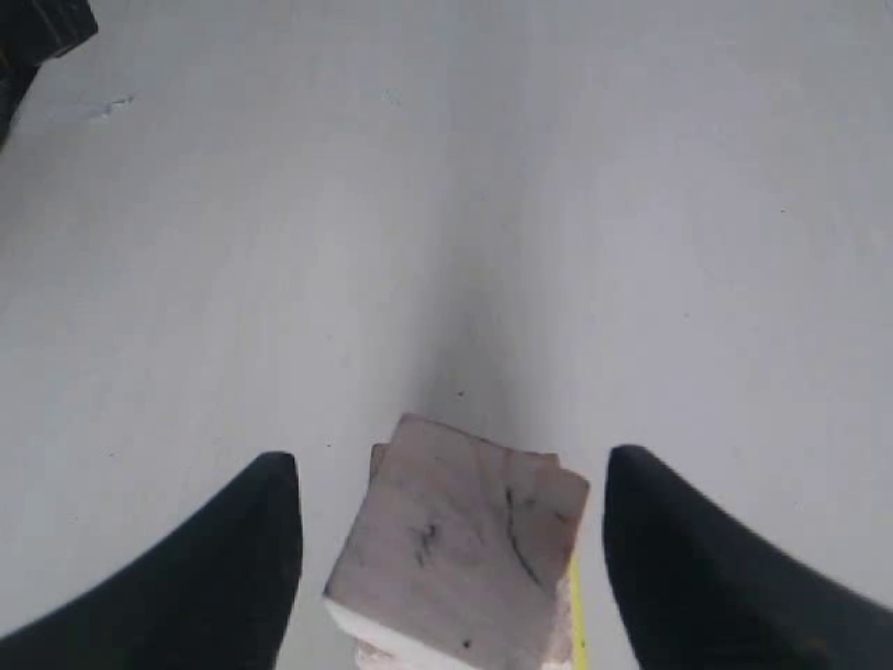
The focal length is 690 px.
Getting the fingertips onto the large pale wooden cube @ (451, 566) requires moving 0.0 cm to the left, 1.4 cm down and 0.1 cm forward.
